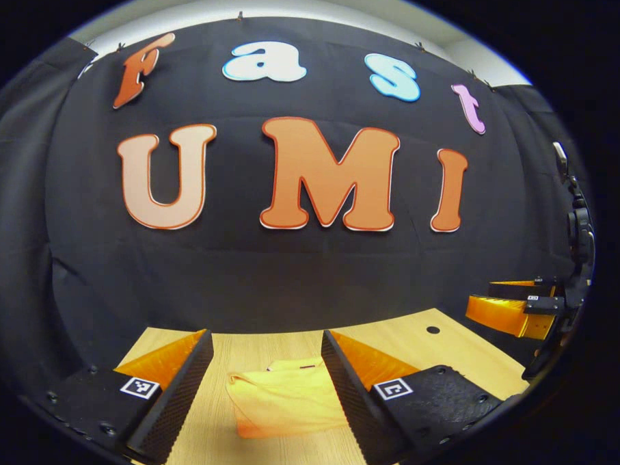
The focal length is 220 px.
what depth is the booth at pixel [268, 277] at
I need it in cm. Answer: roughly 58.2 centimeters
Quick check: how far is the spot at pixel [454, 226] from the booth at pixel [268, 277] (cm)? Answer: roughly 64.6 centimeters
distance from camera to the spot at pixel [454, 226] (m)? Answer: roughly 0.641 meters
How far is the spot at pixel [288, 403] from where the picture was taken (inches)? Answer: roughly 12.9 inches
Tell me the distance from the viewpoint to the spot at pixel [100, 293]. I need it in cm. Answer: roughly 43.0 centimeters
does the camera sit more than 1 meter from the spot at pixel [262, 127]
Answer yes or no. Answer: no
